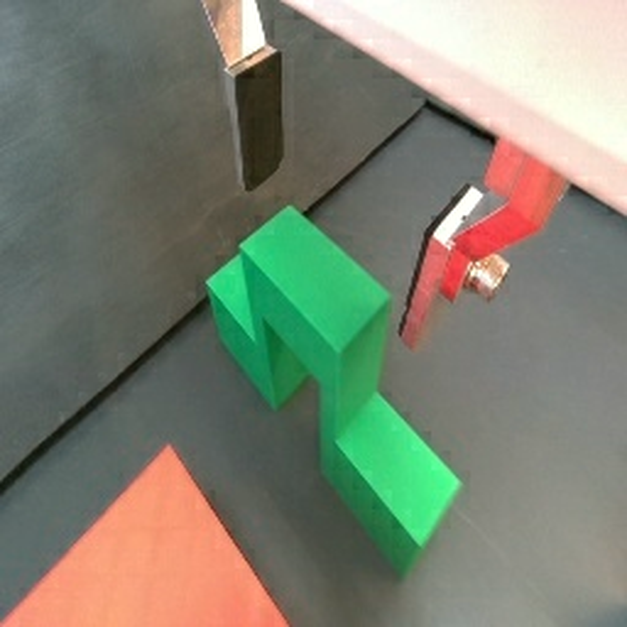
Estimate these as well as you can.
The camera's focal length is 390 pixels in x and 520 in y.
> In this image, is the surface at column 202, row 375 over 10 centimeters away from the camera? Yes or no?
yes
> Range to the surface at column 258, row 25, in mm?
156 millimeters
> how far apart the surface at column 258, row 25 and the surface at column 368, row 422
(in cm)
14 centimeters
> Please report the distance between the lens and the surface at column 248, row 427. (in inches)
9 inches
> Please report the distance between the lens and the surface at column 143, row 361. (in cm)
26 centimeters
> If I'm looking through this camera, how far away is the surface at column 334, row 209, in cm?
33 centimeters
